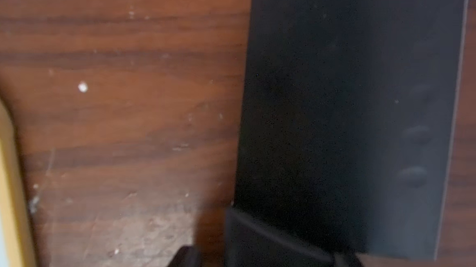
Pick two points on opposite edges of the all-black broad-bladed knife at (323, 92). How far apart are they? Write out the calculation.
Real span ≈ 7.1 cm
Edge pixels: (244, 84), (455, 107)
Apparent span = sqrt((455 - 244)^2 + (107 - 84)^2) = 212 px
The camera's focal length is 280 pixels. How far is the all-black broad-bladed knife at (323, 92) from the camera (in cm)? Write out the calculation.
Depth = focal length * real span / apparent span = 280 * 7.1 / 212 = 9.4 cm
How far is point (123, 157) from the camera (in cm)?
9.7
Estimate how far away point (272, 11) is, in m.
0.091
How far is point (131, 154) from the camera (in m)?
0.096
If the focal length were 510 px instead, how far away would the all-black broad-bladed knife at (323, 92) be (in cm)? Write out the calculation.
Depth = focal length * real span / apparent span = 510 * 7.1 / 212 = 17.1 cm
